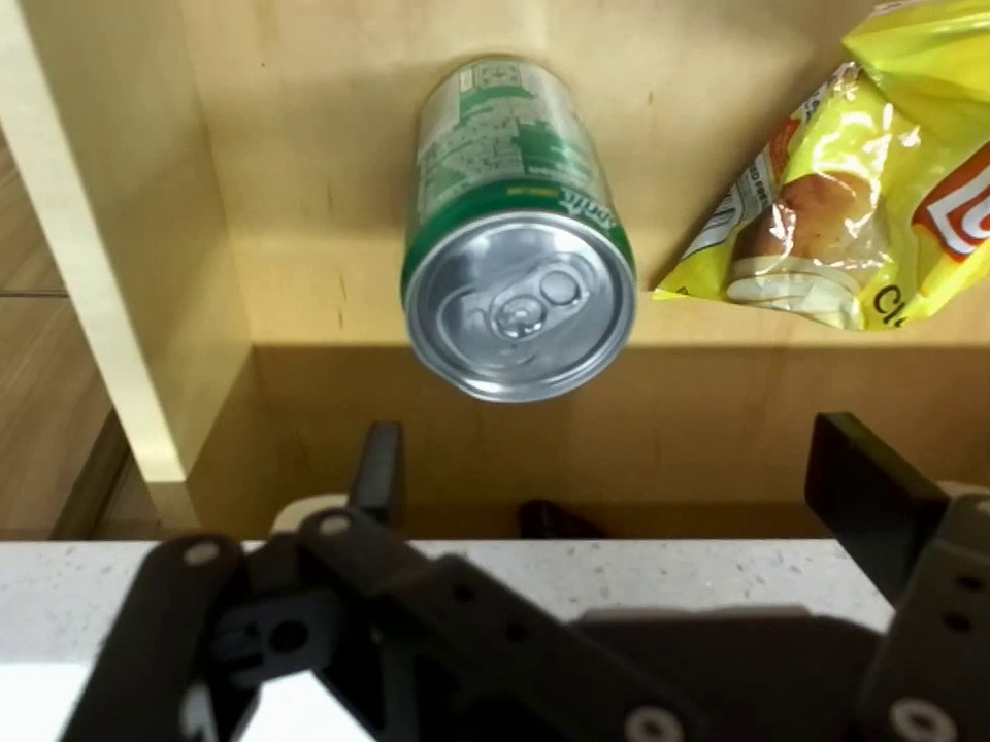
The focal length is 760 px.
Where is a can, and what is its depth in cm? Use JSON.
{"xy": [516, 284], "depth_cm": 17.2}
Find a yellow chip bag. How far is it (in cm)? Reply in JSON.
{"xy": [851, 233], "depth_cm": 22.4}
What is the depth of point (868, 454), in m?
0.139
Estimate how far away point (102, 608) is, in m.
0.191
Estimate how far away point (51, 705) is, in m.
0.192
